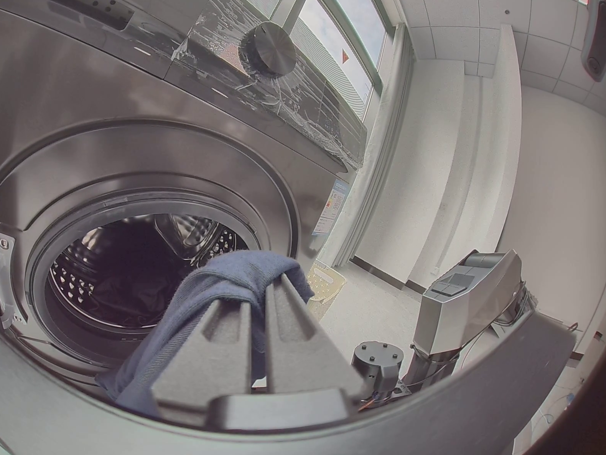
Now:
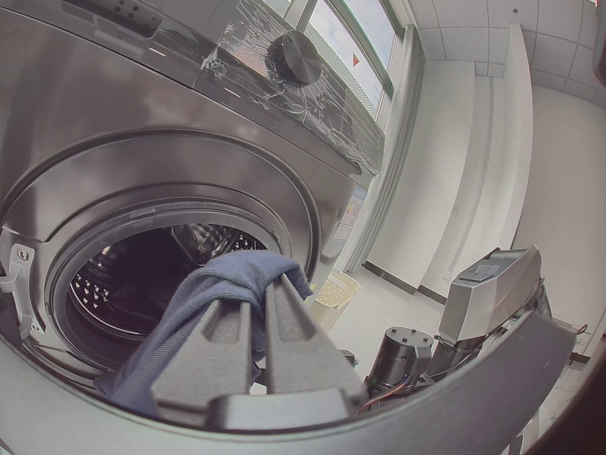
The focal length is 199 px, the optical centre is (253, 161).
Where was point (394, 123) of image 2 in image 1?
[382, 120]
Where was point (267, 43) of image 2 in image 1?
[240, 34]
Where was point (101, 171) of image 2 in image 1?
[75, 160]
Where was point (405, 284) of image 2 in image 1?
[393, 279]
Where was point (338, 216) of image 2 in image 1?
[318, 209]
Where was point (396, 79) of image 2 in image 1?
[385, 76]
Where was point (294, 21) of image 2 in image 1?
[283, 16]
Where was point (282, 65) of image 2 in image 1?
[255, 56]
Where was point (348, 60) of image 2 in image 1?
[338, 57]
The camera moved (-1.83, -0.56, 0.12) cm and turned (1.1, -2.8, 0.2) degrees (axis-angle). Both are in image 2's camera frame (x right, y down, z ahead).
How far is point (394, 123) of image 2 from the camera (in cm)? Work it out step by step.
In image 1: (382, 120)
Lens distortion: too large to triangulate
Depth ≈ 166.4 cm
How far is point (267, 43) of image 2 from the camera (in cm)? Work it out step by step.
In image 1: (240, 34)
Lens distortion: too large to triangulate
Depth ≈ 17.6 cm
